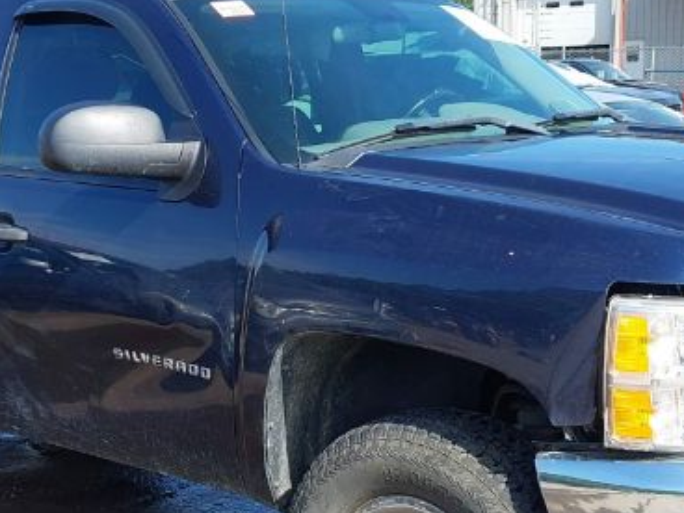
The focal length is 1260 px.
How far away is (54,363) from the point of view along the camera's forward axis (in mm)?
3932

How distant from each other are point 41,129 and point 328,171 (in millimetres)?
983

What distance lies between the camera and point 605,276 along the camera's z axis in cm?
268

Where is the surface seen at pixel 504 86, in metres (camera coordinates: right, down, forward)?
(0.53, -0.55, 4.19)

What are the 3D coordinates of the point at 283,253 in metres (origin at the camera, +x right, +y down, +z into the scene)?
(-0.15, -0.01, 3.25)

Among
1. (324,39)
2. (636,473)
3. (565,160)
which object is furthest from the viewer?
(324,39)

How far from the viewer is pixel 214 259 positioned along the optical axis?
135 inches

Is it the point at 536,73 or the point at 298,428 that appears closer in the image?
the point at 298,428

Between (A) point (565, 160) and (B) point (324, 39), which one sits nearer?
(A) point (565, 160)

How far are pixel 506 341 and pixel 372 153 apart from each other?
0.83 meters

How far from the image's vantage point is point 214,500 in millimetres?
5271

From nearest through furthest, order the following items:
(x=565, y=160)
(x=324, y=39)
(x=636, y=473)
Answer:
(x=636, y=473), (x=565, y=160), (x=324, y=39)

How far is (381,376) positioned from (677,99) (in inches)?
710

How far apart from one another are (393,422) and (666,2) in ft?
141

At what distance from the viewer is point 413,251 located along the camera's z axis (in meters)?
2.98

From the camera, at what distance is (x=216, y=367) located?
3.44 m

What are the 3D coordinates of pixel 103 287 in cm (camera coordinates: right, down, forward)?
(-70, 9, 371)

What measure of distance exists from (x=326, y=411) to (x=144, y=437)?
626mm

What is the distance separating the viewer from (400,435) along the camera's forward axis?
3054 millimetres

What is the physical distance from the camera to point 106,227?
12.2ft

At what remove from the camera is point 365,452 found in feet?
10.2

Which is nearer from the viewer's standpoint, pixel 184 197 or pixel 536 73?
pixel 184 197

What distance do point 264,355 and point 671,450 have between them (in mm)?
1134
